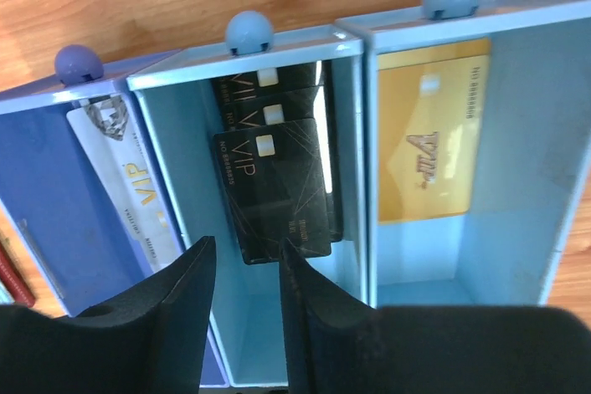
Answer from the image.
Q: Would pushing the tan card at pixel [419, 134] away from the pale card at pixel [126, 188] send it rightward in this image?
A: yes
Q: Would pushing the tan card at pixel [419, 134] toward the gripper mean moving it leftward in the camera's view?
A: yes
